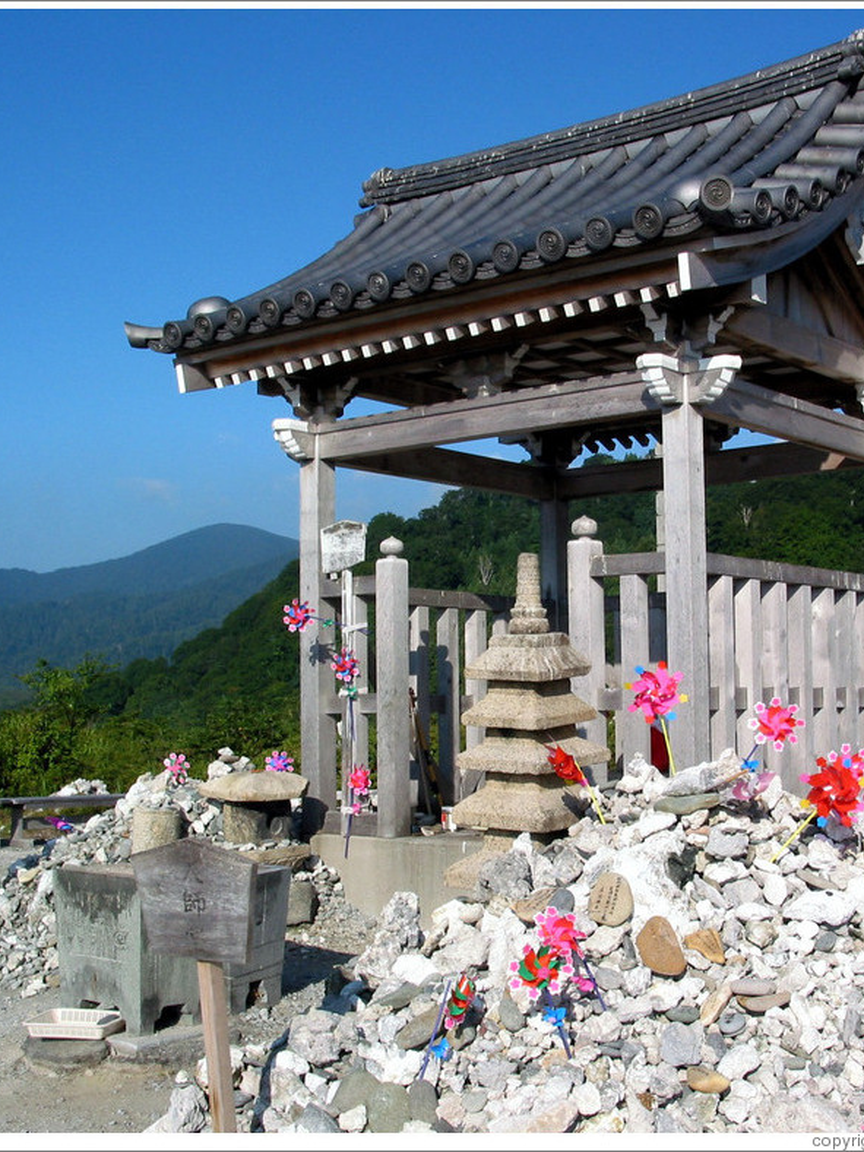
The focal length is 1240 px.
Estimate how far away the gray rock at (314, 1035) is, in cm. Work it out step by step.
Edge pixels: (315, 1009), (315, 1066)
Actual span ~ 22.0 cm
Apparent span = 1066 - 1009 = 57 px
Depth = focal length * actual span / apparent span = 1240 * 22.0 / 57 = 478.6 cm
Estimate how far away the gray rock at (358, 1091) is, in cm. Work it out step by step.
Edge pixels: (362, 1067), (337, 1114)
Actual span ~ 18.9 cm
Apparent span = sqrt((362 - 337)**2 + (1114 - 1067)**2) = 53 px
Depth = focal length * actual span / apparent span = 1240 * 18.9 / 53 = 442.2 cm
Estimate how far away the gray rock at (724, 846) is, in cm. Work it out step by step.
Edge pixels: (705, 843), (749, 843)
Actual span ~ 19.0 cm
Apparent span = 749 - 705 = 44 px
Depth = focal length * actual span / apparent span = 1240 * 19.0 / 44 = 535.5 cm
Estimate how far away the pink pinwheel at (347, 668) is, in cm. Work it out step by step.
Edge pixels: (345, 648), (345, 684)
Actual span ~ 21.9 cm
Apparent span = 684 - 648 = 36 px
Depth = focal length * actual span / apparent span = 1240 * 21.9 / 36 = 754.3 cm
